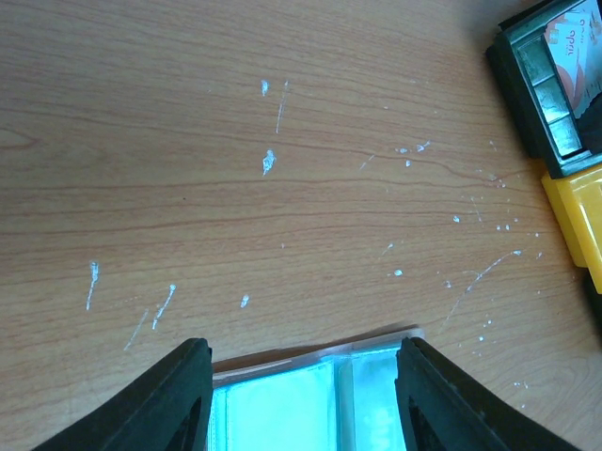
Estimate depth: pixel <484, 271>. ~27.8 centimetres
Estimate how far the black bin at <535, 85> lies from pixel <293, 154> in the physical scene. ~19.4 centimetres
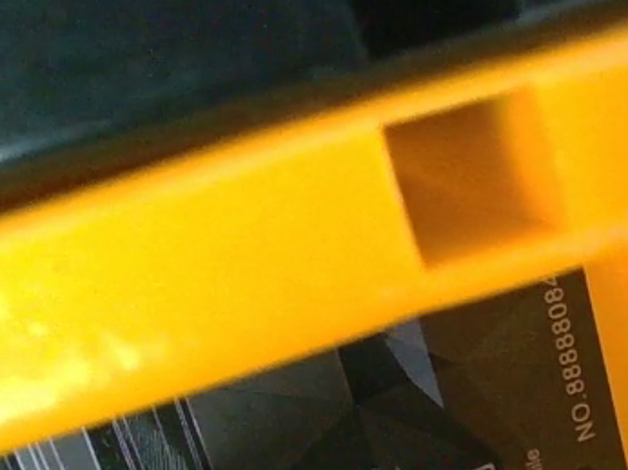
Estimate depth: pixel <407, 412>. ~9.0 centimetres
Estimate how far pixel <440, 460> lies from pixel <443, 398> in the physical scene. ~0.9 centimetres
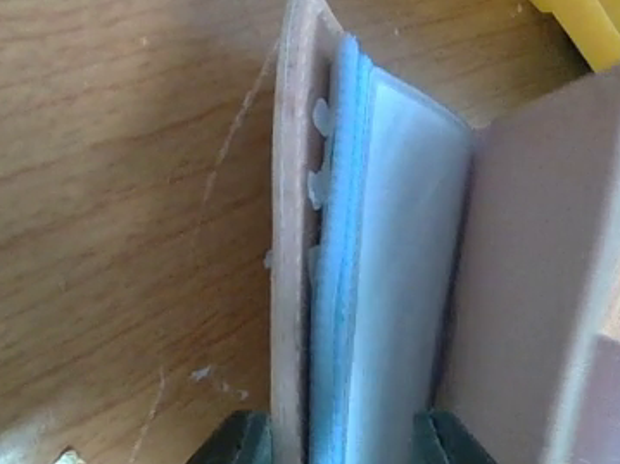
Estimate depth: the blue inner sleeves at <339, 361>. ~10.3 centimetres
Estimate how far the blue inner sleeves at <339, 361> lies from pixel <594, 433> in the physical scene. ~4.1 centimetres
